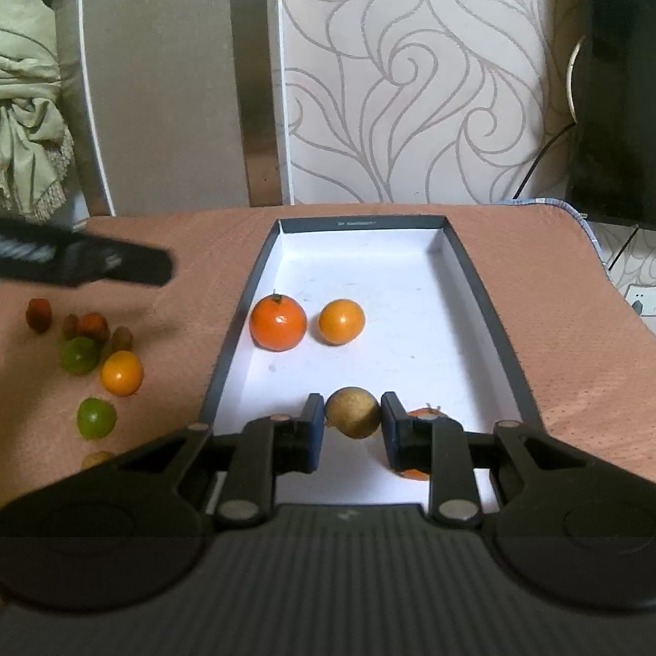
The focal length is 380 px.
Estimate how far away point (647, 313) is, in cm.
71.8
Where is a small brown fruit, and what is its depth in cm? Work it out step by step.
Location: (353, 411)
Edge pixels: (341, 432), (367, 391)
Span in pixels = sqrt((367 - 341)^2 + (432 - 391)^2) = 49 px
Physical span ≈ 1.9 cm
Distance from the camera = focal length * physical span / span in pixels = 380 * 1.9 / 49 = 14.7 cm
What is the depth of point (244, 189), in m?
0.552
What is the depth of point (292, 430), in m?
0.098
